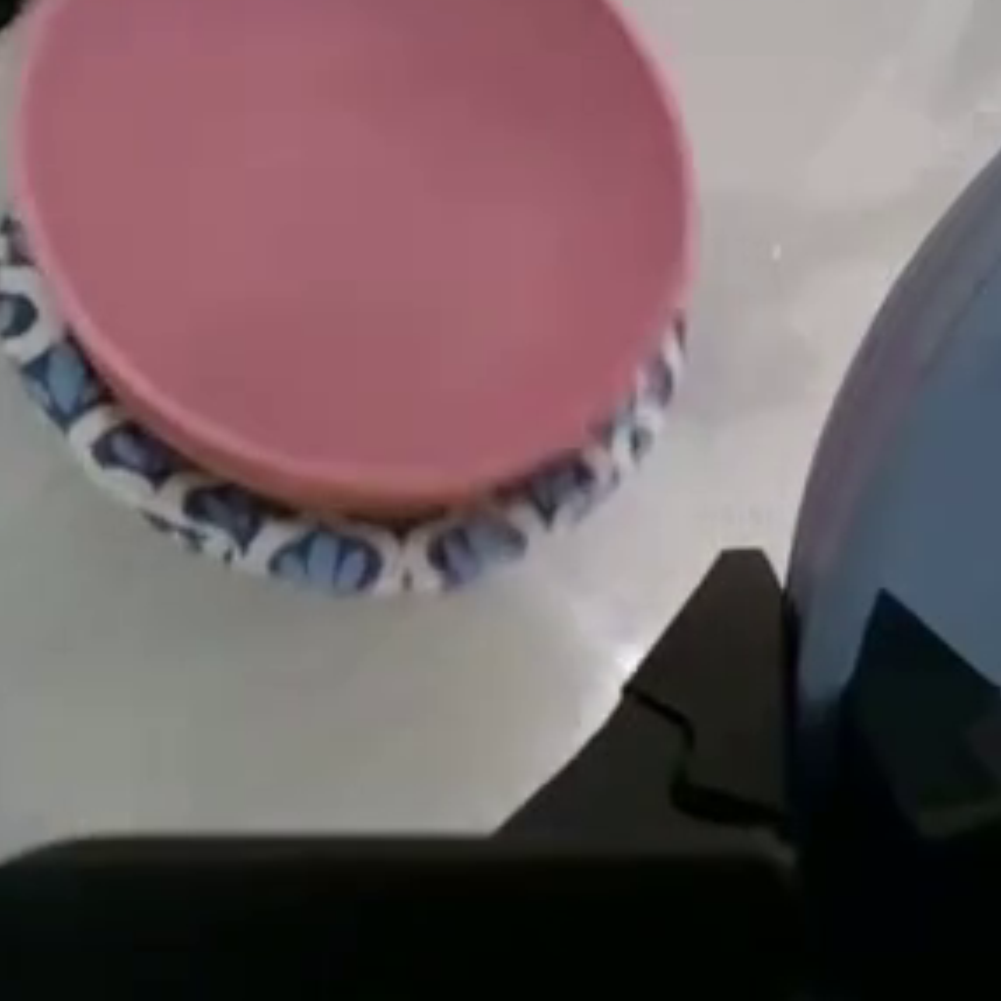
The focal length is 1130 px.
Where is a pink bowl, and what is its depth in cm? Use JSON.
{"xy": [351, 173], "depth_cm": 26.8}
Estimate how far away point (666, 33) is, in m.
0.436
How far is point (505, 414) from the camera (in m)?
0.247
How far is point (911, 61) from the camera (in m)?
0.469
